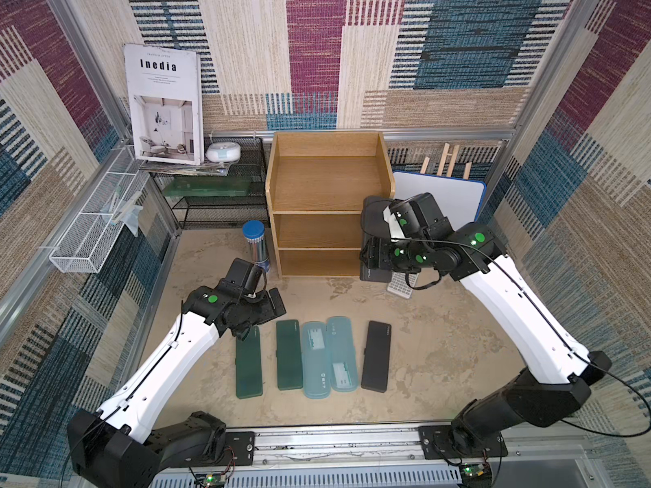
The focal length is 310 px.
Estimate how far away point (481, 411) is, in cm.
59.2
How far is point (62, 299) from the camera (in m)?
0.706
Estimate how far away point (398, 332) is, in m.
0.945
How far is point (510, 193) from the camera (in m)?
1.026
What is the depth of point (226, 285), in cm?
58.8
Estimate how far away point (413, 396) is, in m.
0.832
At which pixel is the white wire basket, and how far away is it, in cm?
(81, 249), 70.7 cm
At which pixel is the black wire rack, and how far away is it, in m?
(241, 197), 0.959 m
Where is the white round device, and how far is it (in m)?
(217, 152), 0.873 m
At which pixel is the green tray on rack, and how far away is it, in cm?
(180, 186), 100.8 cm
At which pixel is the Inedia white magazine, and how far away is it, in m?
(167, 101), 0.795 m
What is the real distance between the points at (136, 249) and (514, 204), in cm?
124.2
